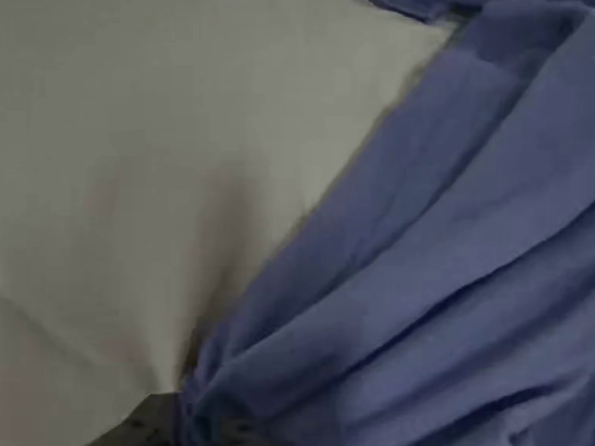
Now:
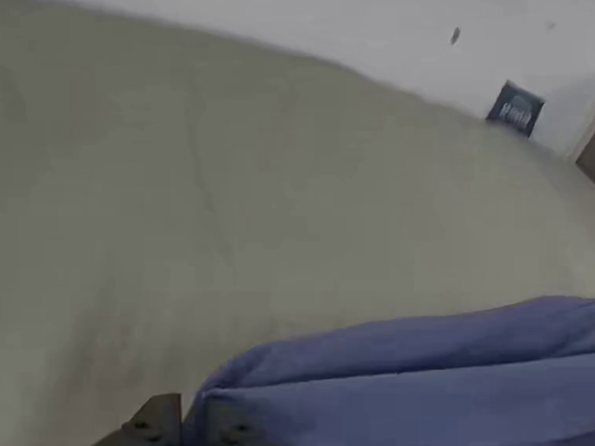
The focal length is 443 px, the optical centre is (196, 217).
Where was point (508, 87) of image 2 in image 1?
out of view
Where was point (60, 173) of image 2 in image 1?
out of view
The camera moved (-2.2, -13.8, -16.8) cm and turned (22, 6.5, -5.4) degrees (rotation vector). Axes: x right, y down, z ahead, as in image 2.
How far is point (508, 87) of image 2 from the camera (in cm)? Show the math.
In image 1: out of view, so can't triangulate
Depth by eye ≈ 105.0 cm
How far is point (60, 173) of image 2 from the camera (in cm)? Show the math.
In image 1: out of view, so can't triangulate
Depth by eye ≈ 48.7 cm
